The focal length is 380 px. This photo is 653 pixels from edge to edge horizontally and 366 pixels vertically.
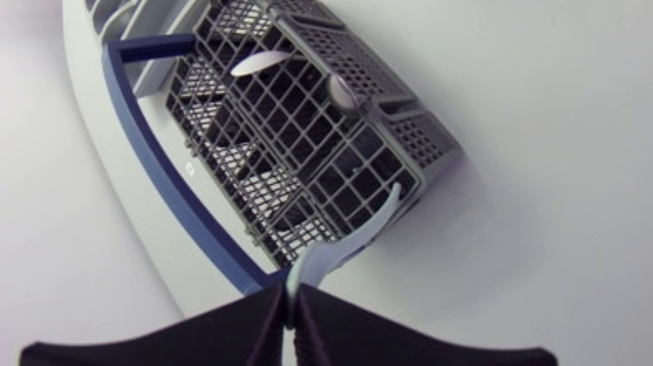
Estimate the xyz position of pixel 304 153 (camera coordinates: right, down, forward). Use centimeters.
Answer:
(-1.6, -2.1, 26.7)

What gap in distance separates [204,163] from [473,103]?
0.239 metres

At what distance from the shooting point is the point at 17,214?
53.7 cm

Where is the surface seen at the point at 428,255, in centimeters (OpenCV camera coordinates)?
(10.1, 7.0, 35.4)

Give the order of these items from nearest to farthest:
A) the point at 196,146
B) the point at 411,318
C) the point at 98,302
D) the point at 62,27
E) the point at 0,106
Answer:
the point at 196,146, the point at 411,318, the point at 98,302, the point at 0,106, the point at 62,27

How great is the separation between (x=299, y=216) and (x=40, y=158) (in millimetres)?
687

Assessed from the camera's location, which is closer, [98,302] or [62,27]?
[98,302]

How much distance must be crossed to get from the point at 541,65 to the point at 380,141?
6.26 inches

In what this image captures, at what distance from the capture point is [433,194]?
0.339m

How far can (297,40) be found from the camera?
239mm

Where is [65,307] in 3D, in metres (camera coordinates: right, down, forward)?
(-0.455, 0.219, 0.519)

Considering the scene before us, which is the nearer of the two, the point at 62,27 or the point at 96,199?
the point at 96,199

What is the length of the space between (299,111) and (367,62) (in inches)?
3.54

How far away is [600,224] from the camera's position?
0.255m

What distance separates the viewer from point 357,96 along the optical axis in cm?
21.8

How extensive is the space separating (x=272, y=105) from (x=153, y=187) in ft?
1.404

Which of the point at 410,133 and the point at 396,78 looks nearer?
the point at 410,133

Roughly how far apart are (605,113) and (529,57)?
7.8 centimetres

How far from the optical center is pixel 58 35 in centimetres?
82.1

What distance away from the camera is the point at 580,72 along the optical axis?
0.240m

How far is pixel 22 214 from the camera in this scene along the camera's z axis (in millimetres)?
544

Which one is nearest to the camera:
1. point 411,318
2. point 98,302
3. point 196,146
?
point 196,146

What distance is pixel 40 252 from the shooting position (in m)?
0.536
